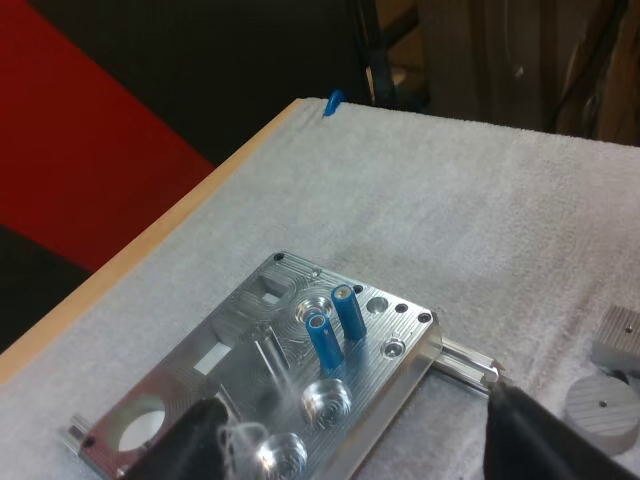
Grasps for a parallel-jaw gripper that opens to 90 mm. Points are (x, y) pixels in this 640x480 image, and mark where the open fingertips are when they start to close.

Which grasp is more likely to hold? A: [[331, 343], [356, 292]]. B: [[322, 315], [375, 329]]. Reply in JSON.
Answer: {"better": "B", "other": "blocked"}

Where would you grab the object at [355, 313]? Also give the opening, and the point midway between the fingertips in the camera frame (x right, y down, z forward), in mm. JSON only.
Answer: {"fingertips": [[333, 310], [368, 326]], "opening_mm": 34, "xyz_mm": [14, 53, 476]}

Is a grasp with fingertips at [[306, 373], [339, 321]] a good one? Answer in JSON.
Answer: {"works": false, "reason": "blocked"}

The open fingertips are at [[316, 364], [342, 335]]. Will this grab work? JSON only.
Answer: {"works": true}

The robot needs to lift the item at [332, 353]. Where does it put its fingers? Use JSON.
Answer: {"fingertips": [[295, 337], [361, 356]]}

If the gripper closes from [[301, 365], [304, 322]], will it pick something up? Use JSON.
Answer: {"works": false, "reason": "slips"}

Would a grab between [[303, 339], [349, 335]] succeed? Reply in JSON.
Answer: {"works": false, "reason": "misses"}

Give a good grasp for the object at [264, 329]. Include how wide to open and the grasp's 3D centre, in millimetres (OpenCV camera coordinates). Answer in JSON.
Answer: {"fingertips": [[251, 359], [297, 356]], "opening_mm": 37, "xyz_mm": [-45, 82, 469]}

